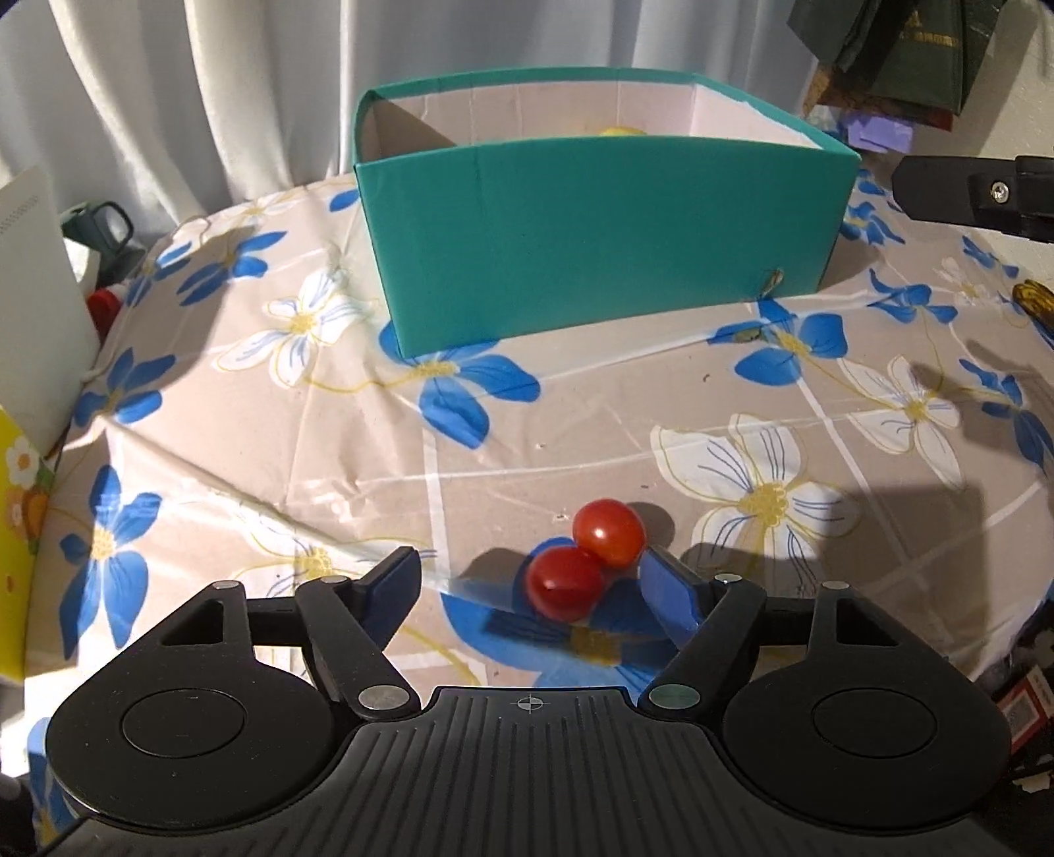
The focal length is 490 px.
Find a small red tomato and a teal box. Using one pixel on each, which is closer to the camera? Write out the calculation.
Small red tomato: at (565, 578), depth ≈ 15.8 cm
Teal box: at (510, 218), depth ≈ 20.6 cm
Compare the depths: 15.8 < 20.6
Answer: small red tomato
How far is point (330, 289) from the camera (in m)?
0.293
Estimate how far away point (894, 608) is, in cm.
16.0
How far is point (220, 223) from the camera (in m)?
0.397
